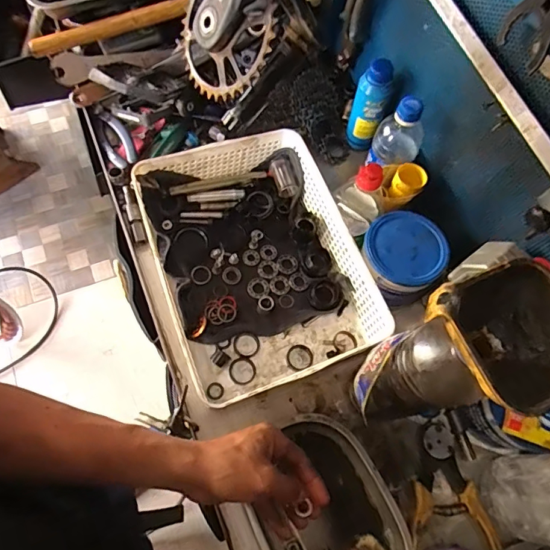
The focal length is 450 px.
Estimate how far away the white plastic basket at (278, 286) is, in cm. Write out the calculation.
Edges: (213, 143), (299, 379)
Actual size ~ 33.6 cm
Size in pixels = sqrt((299 - 213)**2 + (379 - 143)**2) = 251 px
Depth = focal length * actual size / size in pixels = 450 * 33.6 / 251 = 60.2 cm
